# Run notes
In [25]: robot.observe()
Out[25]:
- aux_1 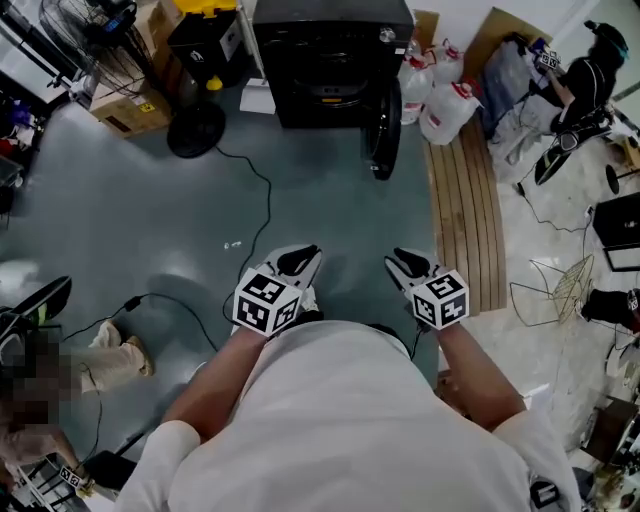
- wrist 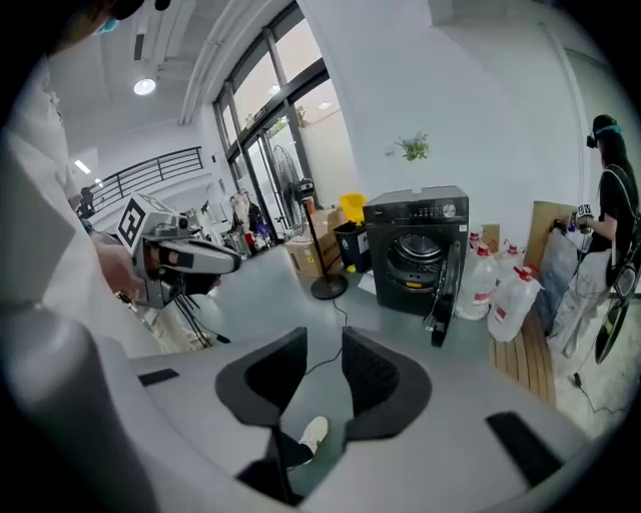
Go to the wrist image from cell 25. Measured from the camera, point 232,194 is 3.7 m away.
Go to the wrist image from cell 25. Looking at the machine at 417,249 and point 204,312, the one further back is point 204,312.
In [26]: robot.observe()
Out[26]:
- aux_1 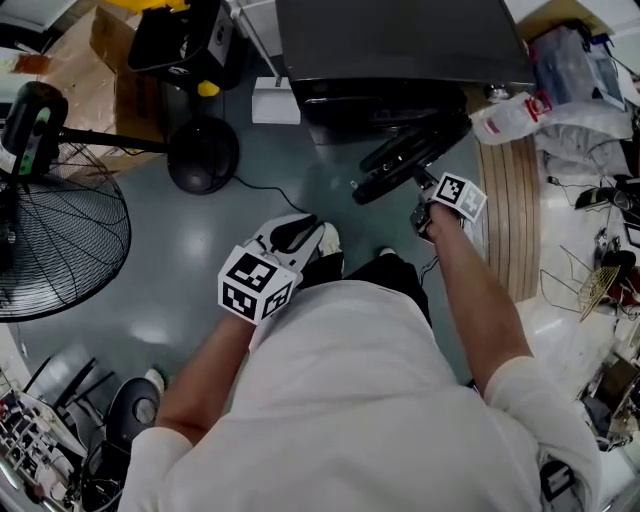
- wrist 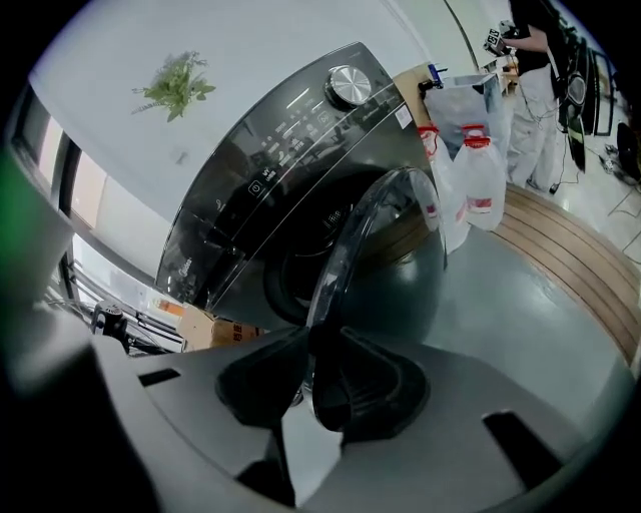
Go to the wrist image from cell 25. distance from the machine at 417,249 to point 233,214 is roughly 4.2 m
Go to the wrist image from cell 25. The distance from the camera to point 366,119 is 1.2 m.
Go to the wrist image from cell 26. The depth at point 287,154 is 0.2 m.
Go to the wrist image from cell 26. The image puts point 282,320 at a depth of 0.4 m.
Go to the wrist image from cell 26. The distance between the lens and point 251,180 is 0.2 m.
